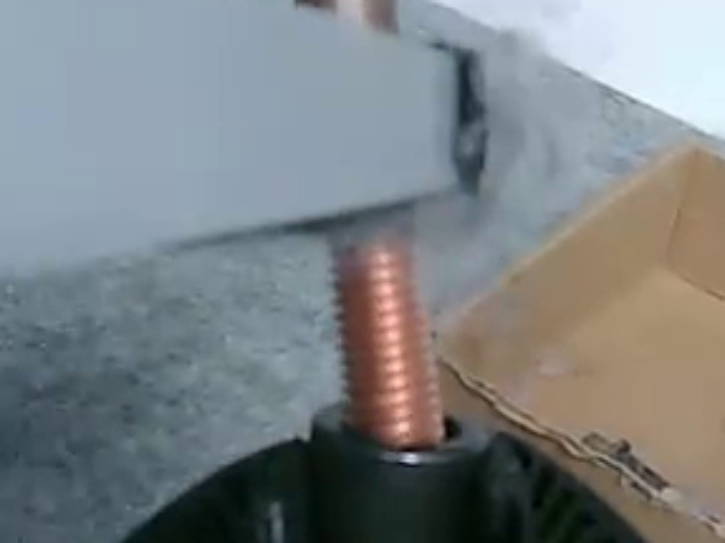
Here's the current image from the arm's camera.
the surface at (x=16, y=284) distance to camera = 33 cm.
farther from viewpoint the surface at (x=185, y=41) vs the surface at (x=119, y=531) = The surface at (x=119, y=531).
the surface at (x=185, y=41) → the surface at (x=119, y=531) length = 21 cm.
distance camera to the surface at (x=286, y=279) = 36 cm.
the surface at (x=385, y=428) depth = 12 cm.
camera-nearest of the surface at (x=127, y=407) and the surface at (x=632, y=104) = The surface at (x=127, y=407).
